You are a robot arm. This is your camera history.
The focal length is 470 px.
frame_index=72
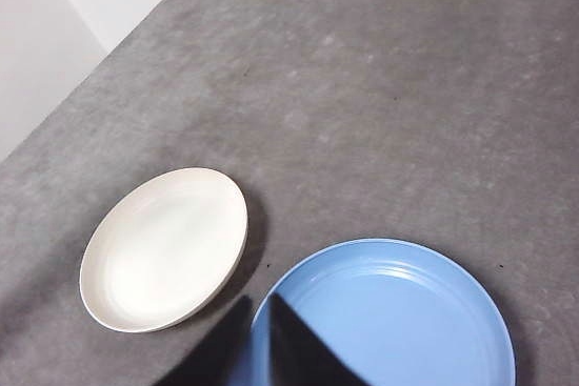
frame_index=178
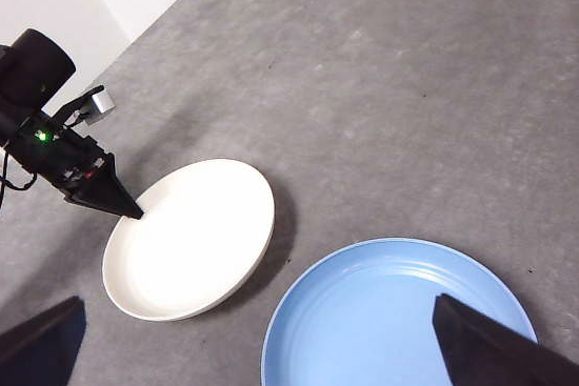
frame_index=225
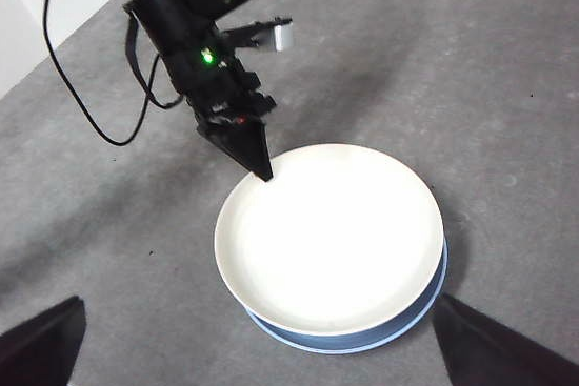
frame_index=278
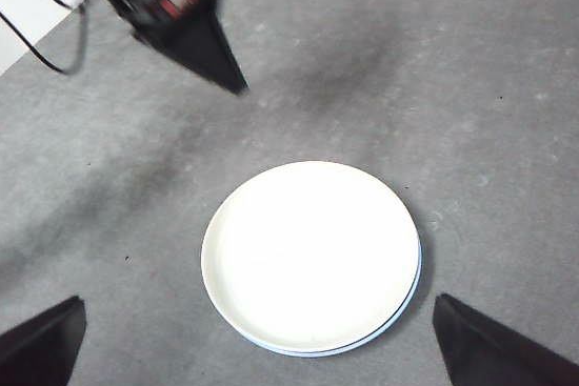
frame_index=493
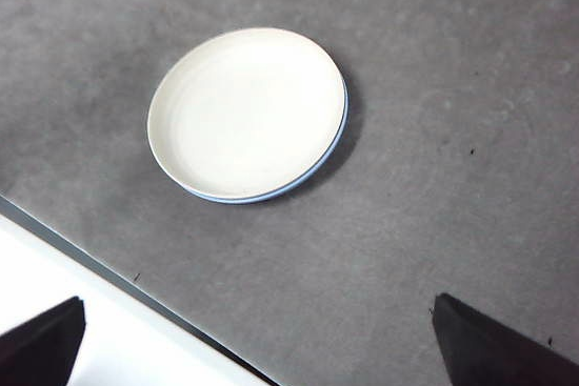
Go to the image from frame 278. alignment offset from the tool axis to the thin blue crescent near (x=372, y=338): Right by 9 centimetres, then down by 18 centimetres
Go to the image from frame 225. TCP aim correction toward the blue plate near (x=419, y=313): Right by 13 centimetres, then down by 16 centimetres
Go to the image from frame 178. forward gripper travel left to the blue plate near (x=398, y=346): 20 centimetres
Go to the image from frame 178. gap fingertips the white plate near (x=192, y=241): 39 centimetres
